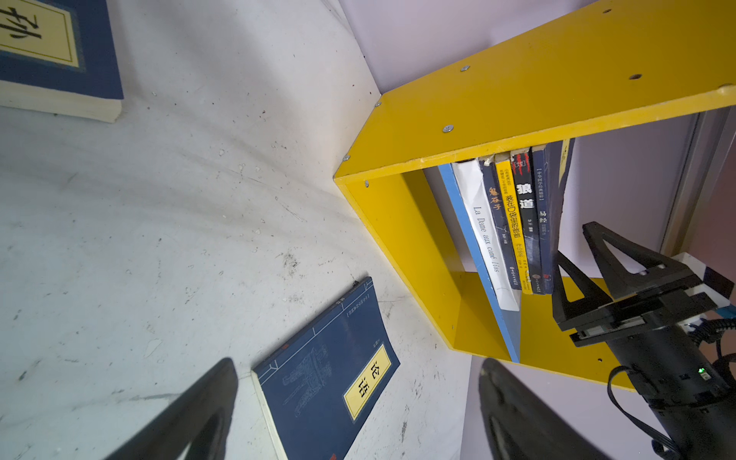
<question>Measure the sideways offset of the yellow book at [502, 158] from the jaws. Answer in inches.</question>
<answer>right: 5 in</answer>
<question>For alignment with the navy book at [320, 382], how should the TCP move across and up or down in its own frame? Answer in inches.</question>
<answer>left: 2 in and down: 7 in</answer>
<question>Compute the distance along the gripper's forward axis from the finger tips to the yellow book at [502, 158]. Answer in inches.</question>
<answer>approx. 6 in</answer>
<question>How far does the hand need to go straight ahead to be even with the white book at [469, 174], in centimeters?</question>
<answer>approx. 18 cm</answer>
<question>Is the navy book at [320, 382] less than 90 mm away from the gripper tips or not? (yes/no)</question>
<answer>no</answer>
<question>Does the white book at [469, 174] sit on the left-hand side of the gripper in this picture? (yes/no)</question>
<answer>no</answer>
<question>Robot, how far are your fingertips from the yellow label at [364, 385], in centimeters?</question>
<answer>approx. 27 cm</answer>
